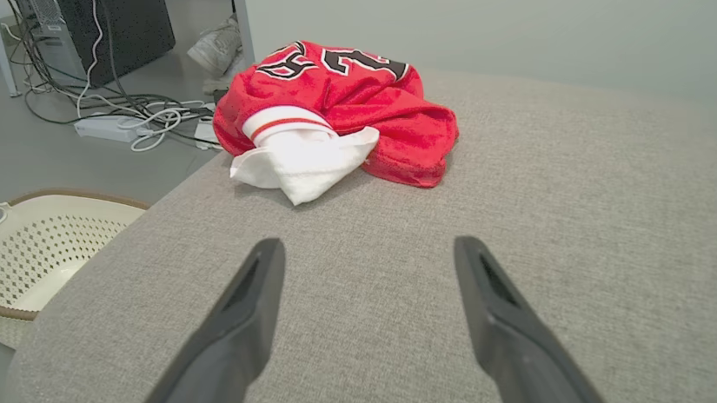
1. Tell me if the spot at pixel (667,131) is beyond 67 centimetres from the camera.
No
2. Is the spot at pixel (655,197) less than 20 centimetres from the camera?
No
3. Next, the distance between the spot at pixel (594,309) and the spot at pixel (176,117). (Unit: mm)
They're about 1288 millimetres apart.
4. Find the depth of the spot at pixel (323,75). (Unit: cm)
That's 33.3 centimetres.
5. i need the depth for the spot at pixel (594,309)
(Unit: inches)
The depth is 7.7 inches.
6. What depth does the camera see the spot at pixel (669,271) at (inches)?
8.2 inches.
